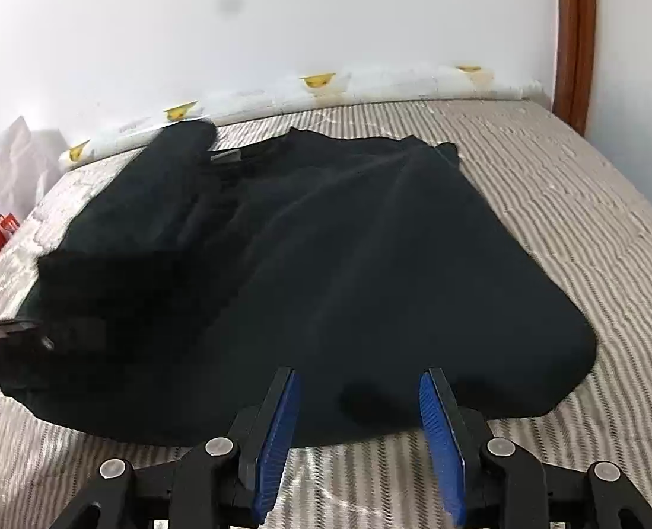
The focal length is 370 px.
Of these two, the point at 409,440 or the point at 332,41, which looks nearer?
the point at 409,440

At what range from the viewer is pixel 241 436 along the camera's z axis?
0.265 ft

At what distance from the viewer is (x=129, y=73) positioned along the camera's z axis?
21.45 inches

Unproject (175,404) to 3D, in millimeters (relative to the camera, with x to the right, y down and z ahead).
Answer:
(-84, 75, 180)

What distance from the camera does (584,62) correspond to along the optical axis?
45.5 centimetres

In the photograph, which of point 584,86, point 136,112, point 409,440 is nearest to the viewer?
point 409,440

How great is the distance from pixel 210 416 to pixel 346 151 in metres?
0.305

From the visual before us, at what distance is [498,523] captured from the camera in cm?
5.1

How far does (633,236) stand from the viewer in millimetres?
248

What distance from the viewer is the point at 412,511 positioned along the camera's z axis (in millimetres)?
142

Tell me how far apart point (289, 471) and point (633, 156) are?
618 mm

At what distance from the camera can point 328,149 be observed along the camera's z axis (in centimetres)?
39.9

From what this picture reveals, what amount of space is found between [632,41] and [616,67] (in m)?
0.065

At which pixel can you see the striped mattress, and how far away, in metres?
(649, 296), 0.200 metres

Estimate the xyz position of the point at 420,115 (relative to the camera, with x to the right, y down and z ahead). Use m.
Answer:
(0.131, -0.215, 0.486)

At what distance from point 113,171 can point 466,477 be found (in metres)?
0.647

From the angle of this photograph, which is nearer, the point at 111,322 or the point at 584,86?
the point at 111,322

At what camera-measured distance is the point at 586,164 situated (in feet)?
1.137
